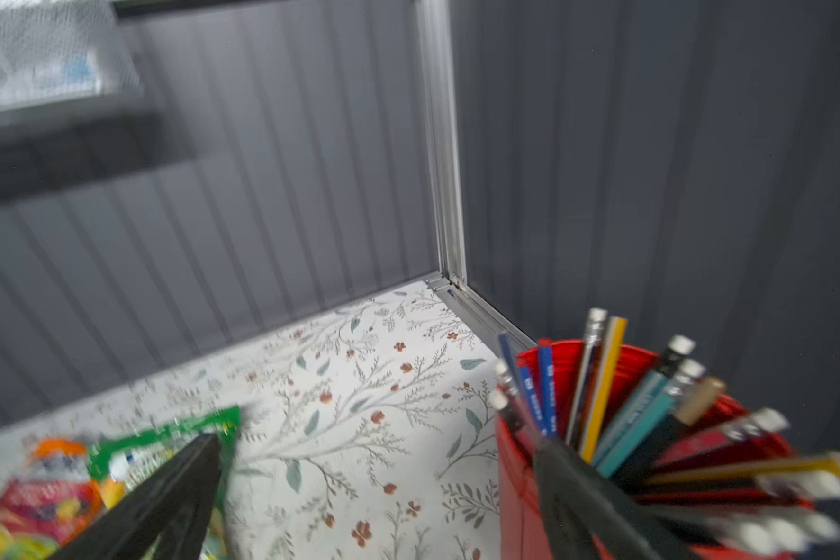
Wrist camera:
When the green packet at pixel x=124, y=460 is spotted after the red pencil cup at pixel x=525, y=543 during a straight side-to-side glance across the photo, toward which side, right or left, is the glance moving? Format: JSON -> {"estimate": "left"}
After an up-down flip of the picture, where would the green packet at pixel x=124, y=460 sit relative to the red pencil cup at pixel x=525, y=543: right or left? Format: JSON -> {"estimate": "left"}
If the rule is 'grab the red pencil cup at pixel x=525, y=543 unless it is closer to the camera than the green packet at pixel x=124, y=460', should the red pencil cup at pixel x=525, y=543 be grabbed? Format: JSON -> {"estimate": "no"}
